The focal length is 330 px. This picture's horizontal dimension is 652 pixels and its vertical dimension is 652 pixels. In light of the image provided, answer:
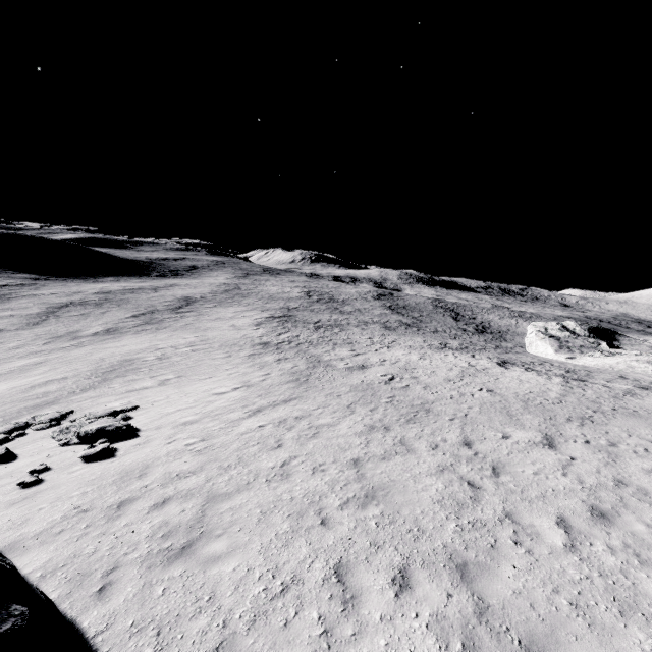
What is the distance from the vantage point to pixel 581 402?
16.6 metres

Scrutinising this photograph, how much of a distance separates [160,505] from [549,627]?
8030mm

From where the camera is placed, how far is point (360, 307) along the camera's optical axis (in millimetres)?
72688

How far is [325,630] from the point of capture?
4848 millimetres

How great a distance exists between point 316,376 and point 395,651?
1733 centimetres

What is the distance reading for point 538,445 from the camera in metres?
11.1

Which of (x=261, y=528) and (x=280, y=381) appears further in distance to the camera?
(x=280, y=381)

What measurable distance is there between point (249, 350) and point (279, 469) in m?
23.3

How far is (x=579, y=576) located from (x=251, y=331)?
3976cm

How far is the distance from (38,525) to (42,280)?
86.8m

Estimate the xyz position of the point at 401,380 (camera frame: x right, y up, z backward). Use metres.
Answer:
(4.80, -3.45, -20.62)

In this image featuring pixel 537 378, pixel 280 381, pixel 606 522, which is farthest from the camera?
pixel 537 378

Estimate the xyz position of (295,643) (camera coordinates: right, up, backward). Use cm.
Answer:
(-43, -456, -468)

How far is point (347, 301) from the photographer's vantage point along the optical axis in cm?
7881

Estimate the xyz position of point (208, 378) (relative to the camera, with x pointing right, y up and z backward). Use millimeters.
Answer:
(-8014, -3573, -22203)

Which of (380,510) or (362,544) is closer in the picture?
(362,544)

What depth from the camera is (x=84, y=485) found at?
9.40 metres

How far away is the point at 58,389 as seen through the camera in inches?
878

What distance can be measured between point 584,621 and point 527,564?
1090mm

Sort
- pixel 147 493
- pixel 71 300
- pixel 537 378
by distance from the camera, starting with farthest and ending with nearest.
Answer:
pixel 71 300 > pixel 537 378 > pixel 147 493

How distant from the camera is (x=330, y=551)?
250 inches

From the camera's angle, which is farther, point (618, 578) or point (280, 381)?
point (280, 381)

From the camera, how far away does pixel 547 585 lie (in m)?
5.52
